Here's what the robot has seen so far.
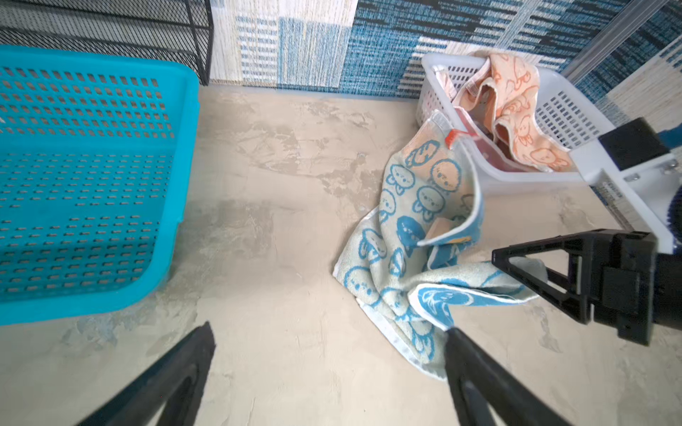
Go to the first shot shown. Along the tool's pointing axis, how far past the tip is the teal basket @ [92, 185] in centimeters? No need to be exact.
~22 centimeters

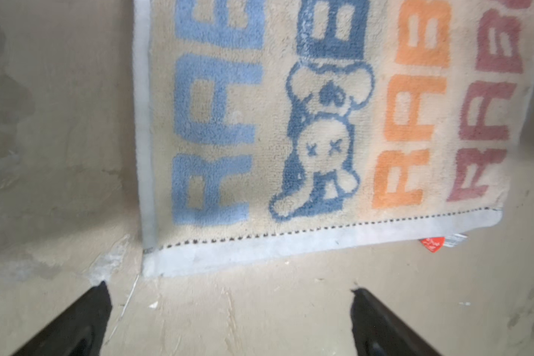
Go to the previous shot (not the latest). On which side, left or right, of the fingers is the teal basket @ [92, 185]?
Left

